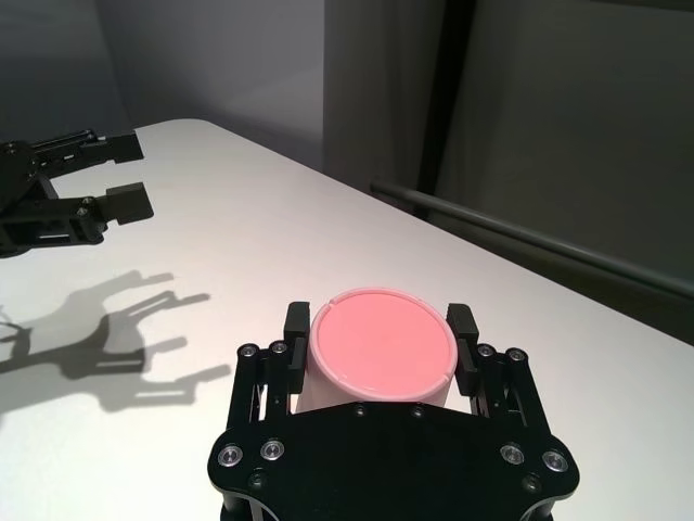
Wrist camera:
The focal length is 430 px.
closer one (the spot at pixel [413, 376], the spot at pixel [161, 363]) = spot at pixel [413, 376]
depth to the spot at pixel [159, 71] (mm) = 729
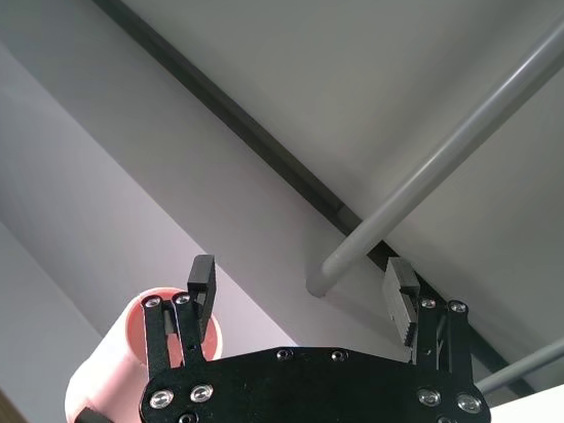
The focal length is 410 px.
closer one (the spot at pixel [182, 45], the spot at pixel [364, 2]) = spot at pixel [364, 2]
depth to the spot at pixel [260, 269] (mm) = 776
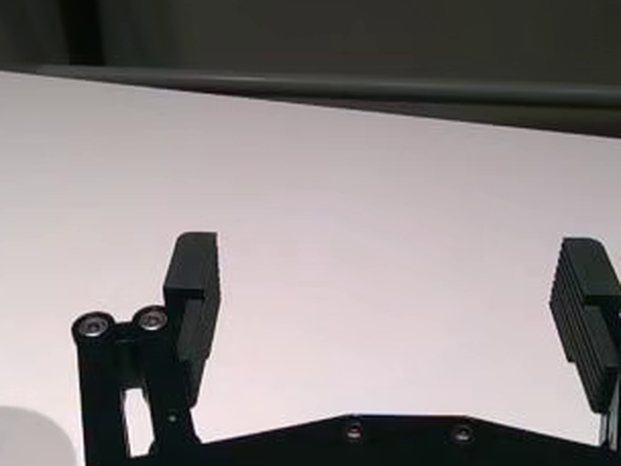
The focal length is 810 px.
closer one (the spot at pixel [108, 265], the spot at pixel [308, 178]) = spot at pixel [108, 265]
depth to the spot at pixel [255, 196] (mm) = 400
